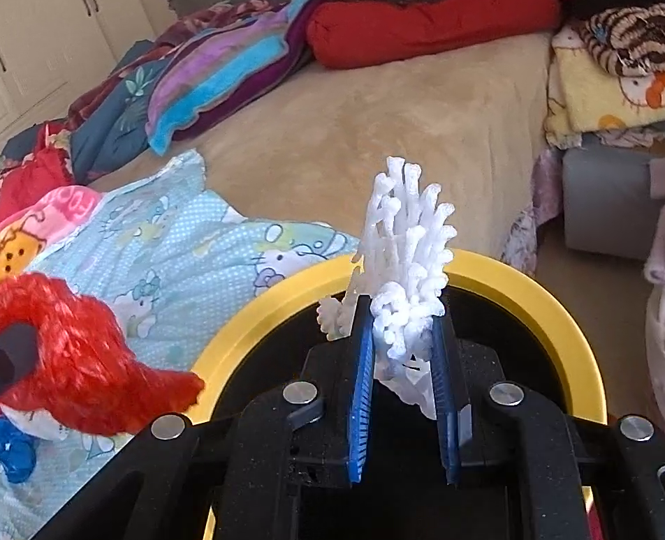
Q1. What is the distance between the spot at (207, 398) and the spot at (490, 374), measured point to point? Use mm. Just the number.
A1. 248

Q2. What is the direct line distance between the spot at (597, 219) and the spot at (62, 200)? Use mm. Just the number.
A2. 1010

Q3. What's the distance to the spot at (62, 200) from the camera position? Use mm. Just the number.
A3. 709

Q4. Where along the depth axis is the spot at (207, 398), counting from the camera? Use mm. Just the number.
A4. 291

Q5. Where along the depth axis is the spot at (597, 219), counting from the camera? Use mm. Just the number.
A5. 666

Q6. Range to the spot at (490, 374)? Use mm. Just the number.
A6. 87

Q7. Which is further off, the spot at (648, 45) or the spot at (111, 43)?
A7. spot at (111, 43)

